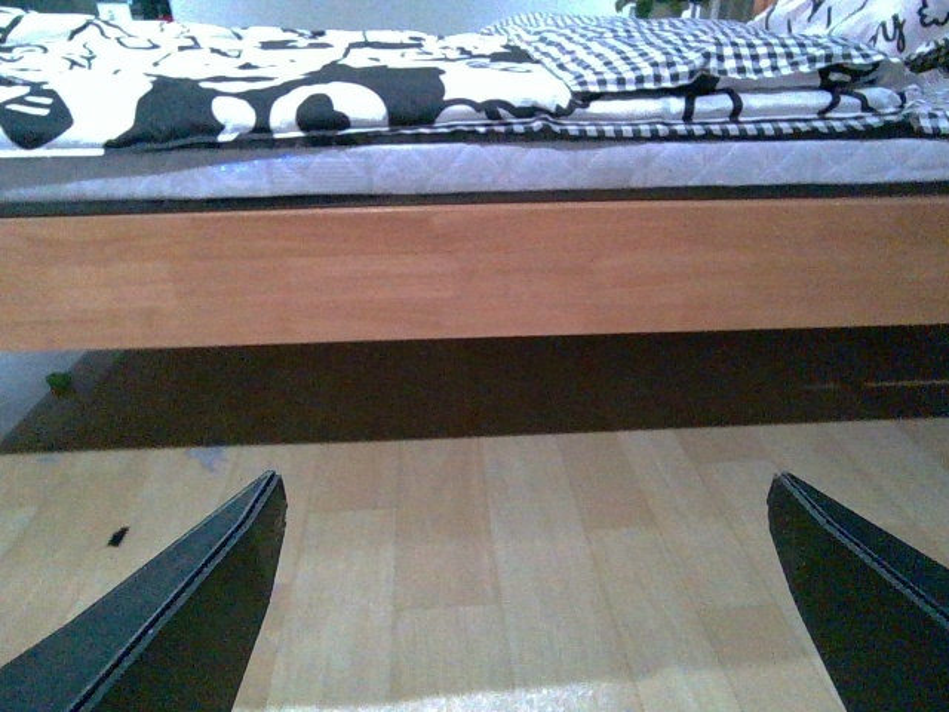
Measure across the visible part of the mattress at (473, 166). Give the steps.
Real size ≈ 5.6 cm
Edge pixels: (473, 142), (475, 192)
Size in the image = √((475 − 473)² + (192 − 142)²) = 50 px
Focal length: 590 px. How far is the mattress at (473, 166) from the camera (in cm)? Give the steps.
Distance from the camera = focal length × real size ÷ size in the image = 590 × 5.6 ÷ 50 = 66.1 cm
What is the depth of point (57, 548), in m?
0.787
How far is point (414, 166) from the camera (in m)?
0.667
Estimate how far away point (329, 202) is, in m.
0.671
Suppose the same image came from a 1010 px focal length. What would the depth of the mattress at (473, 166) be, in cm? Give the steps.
Distance from the camera = focal length × real size ÷ size in the image = 1010 × 5.6 ÷ 50 = 113.1 cm
